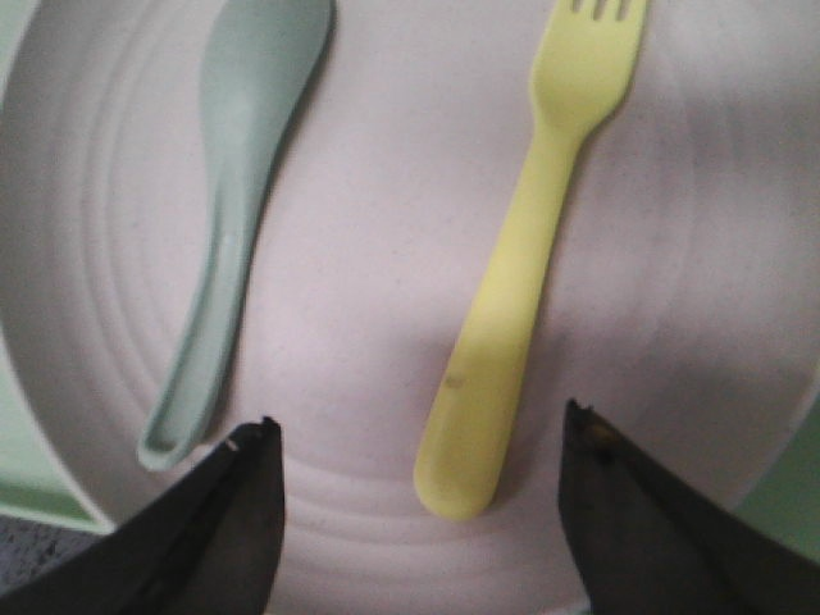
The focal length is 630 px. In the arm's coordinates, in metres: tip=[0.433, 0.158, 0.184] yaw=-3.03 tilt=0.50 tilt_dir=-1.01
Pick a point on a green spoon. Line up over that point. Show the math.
Green spoon: pixel (265, 45)
Spot straight below the gripper: (463, 432)
Offset right in the picture: about -0.049 m
Offset up in the picture: about 0.105 m
Picture right, in the arm's axes = (cos(yaw), sin(yaw)) = (cos(-3.03), sin(-3.03)) = (-0.994, -0.111)
Picture up, in the arm's axes = (-sin(yaw), cos(yaw)) = (0.111, -0.994)
Move = offset right * picture right + offset up * picture up = -0.049 * (-0.994, -0.111) + 0.105 * (0.111, -0.994) = (0.060, -0.099) m
Goal = tip + move = (0.433, 0.158) + (0.060, -0.099) = (0.493, 0.059) m
Distance to move = sqrt(0.060^2 + (-0.099)^2) = 0.116 m
Lined up before the move (within 0.02 m)? 0.116 >= 0.02, so no
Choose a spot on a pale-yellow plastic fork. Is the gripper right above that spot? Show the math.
Pale-yellow plastic fork: pixel (587, 51)
Spot straight below the gripper: (463, 432)
Offset right in the picture: about 0.035 m
Offset up in the picture: about 0.098 m
Picture right, in the arm's axes = (cos(yaw), sin(yaw)) = (cos(-3.03), sin(-3.03)) = (-0.994, -0.111)
Picture up, in the arm's axes = (-sin(yaw), cos(yaw)) = (0.111, -0.994)
Move = offset right * picture right + offset up * picture up = 0.035 * (-0.994, -0.111) + 0.098 * (0.111, -0.994) = (-0.024, -0.101) m
Goal = tip + move = (0.433, 0.158) + (-0.024, -0.101) = (0.409, 0.057) m
Distance to move = sqrt((-0.024)^2 + (-0.101)^2) = 0.104 m
Lined up (within 0.02 m)? 0.104 >= 0.02, so no
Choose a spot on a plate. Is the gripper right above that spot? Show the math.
Plate: pixel (682, 300)
Spot straight below the gripper: (463, 432)
Offset right in the picture: about 0.056 m
Offset up in the picture: about 0.033 m
Picture right, in the arm's axes = (cos(yaw), sin(yaw)) = (cos(-3.03), sin(-3.03)) = (-0.994, -0.111)
Picture up, in the arm's axes = (-sin(yaw), cos(yaw)) = (0.111, -0.994)
Move = offset right * picture right + offset up * picture up = 0.056 * (-0.994, -0.111) + 0.033 * (0.111, -0.994) = (-0.052, -0.039) m
Goal = tip + move = (0.433, 0.158) + (-0.052, -0.039) = (0.381, 0.119) m
Distance to move = sqrt((-0.052)^2 + (-0.039)^2) = 0.065 m
Lined up (within 0.02 m)? 0.065 >= 0.02, so no
